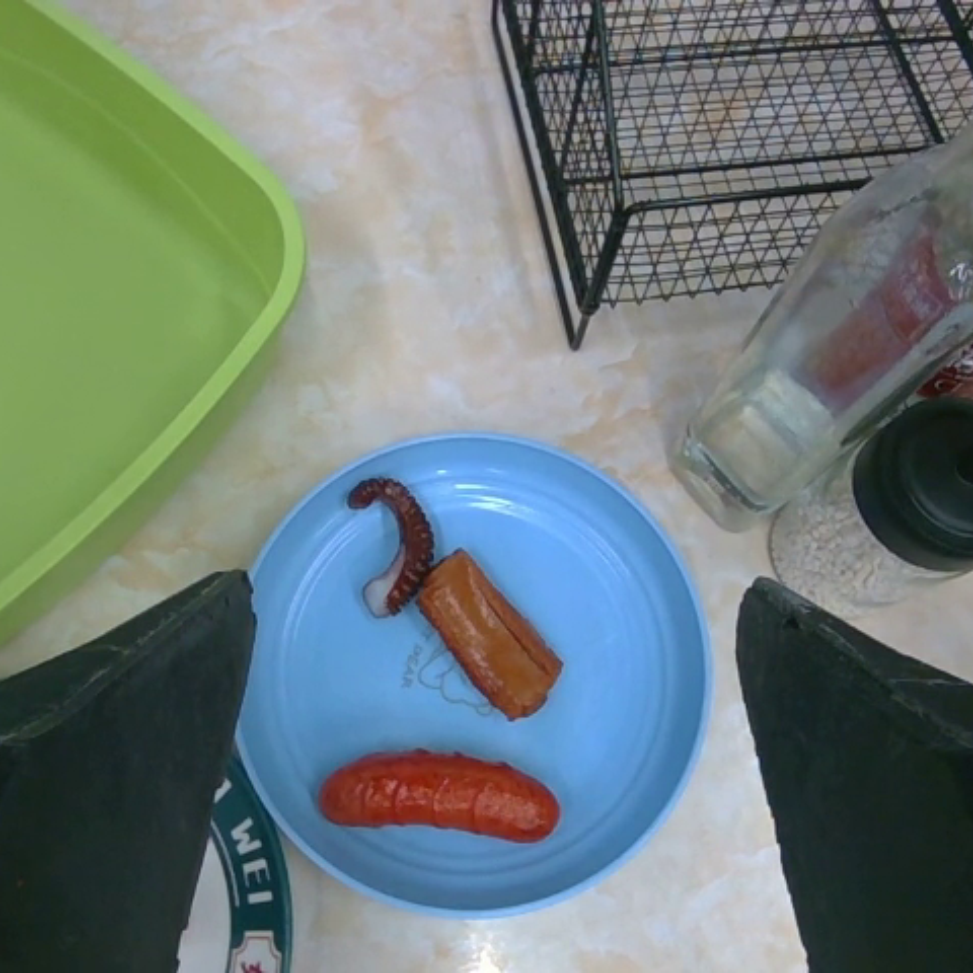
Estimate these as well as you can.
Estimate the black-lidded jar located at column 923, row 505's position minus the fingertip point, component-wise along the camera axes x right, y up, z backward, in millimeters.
(153, 13, -156)
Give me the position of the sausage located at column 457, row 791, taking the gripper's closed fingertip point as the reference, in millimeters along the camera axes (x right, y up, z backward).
(-12, -99, -191)
